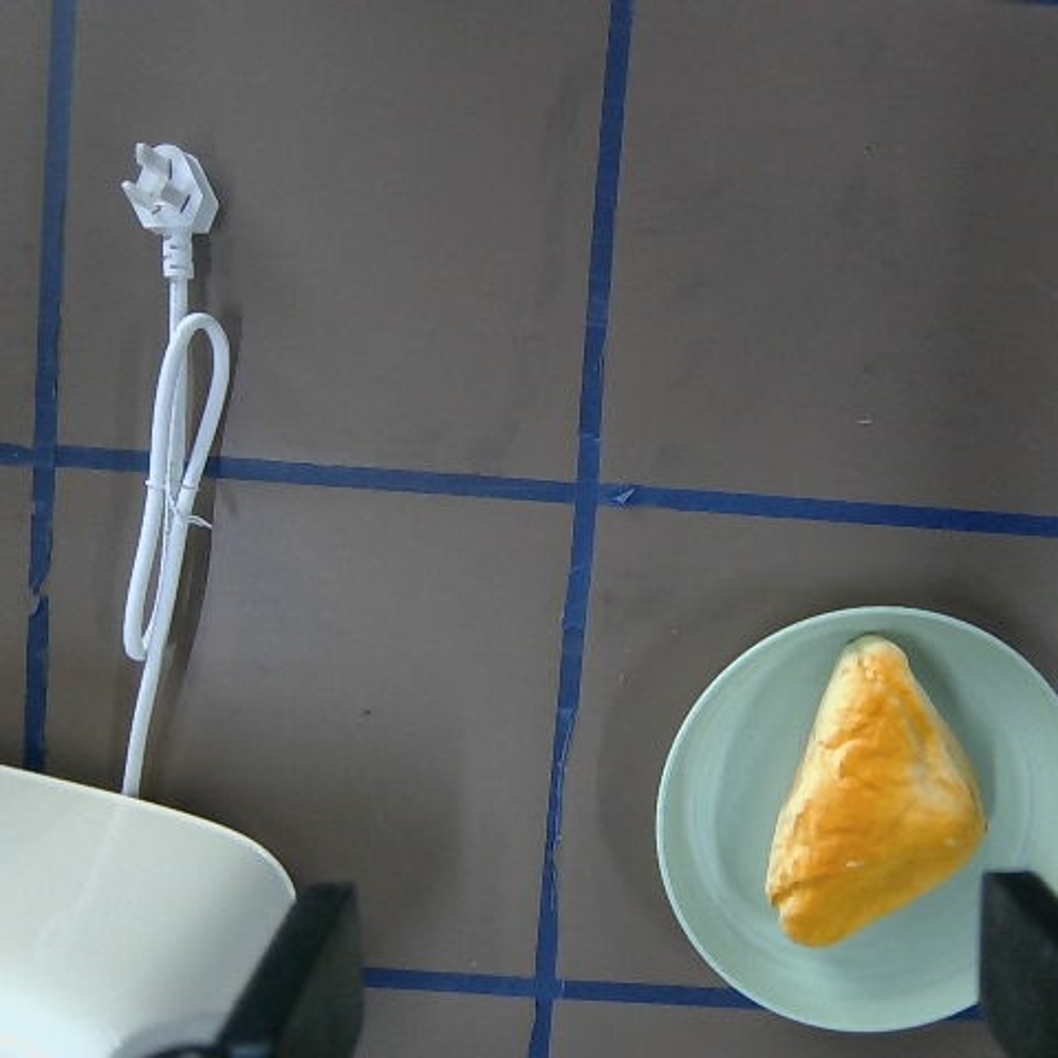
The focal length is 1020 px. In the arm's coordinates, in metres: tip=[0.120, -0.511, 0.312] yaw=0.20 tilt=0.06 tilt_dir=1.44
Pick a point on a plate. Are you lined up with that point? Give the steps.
Plate: at (907, 970)
Spot straight below the gripper: (602, 632)
Error right in the picture ≈ 0.141 m
Error up in the picture ≈ -0.165 m
Picture right, in the arm's axes = (cos(yaw), sin(yaw)) = (cos(0.20), sin(0.20)) = (0.980, 0.199)
Picture up, in the arm's axes = (-sin(yaw), cos(yaw)) = (-0.199, 0.980)
Move = error right × picture right + error up × picture up = 0.141 × (0.980, 0.199) + (-0.165) × (-0.199, 0.980) = (0.171, -0.134) m
Target = tip + move = (0.120, -0.511) + (0.171, -0.134) = (0.291, -0.645) m
Distance to move = √(0.171² + (-0.134)²) = 0.217 m
Lined up (within 0.02 m)? 0.217 ≥ 0.02, so no
